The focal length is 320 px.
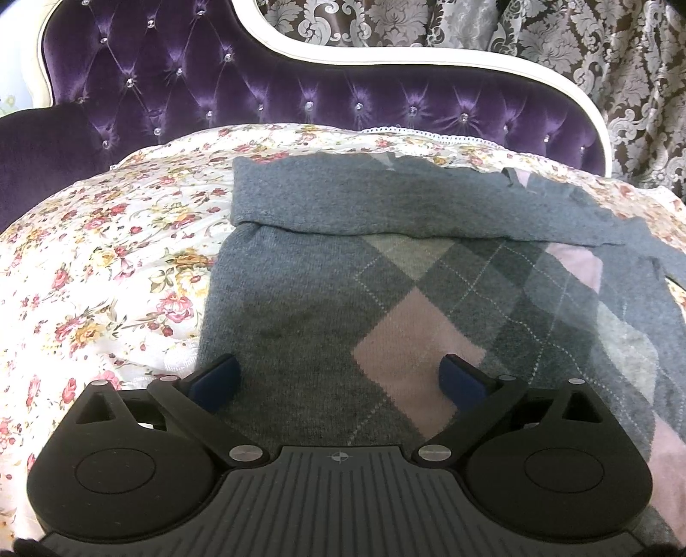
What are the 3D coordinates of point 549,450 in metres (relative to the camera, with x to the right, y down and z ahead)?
(0.045, 0.036, 0.051)

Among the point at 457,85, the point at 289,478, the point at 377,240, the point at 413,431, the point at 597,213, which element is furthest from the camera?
the point at 457,85

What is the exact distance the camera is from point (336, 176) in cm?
29.3

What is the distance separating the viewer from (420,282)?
0.18 m

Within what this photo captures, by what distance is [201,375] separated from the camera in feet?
0.33

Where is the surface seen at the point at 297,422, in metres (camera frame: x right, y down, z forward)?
(-0.015, 0.051, 0.110)

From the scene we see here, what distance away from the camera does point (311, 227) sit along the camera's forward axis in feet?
0.71

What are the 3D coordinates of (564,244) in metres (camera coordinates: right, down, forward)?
(0.195, -0.035, 0.224)

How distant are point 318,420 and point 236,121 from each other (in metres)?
0.57

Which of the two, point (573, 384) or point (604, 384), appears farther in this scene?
point (604, 384)

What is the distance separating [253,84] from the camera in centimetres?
49.1

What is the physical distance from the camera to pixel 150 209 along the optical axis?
0.26 meters

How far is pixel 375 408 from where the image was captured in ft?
0.38

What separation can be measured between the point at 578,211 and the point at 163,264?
40.4cm

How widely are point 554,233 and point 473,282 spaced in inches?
5.25

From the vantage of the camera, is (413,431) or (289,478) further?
(413,431)

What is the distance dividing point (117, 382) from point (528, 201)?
372 millimetres

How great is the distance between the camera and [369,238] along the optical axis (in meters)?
0.21

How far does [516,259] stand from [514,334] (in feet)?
0.26

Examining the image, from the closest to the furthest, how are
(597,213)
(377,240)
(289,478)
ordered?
(289,478)
(377,240)
(597,213)

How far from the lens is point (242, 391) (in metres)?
0.12

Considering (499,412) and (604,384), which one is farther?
(604,384)

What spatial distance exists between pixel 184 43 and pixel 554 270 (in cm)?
66.5
